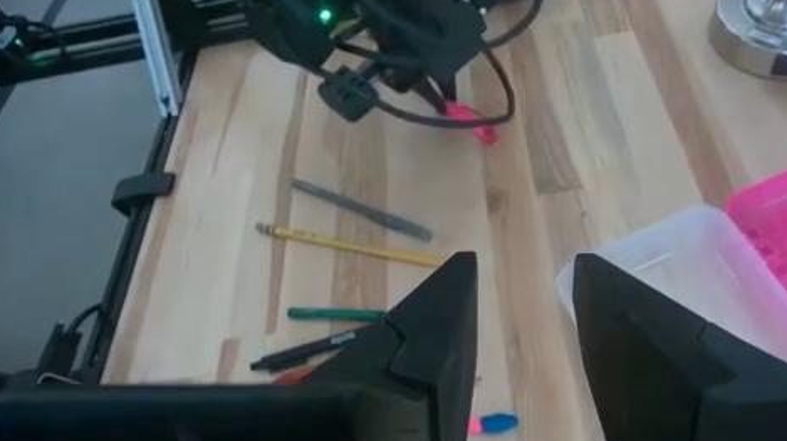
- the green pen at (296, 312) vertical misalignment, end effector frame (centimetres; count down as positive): 19.3
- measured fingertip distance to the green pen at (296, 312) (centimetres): 36.4
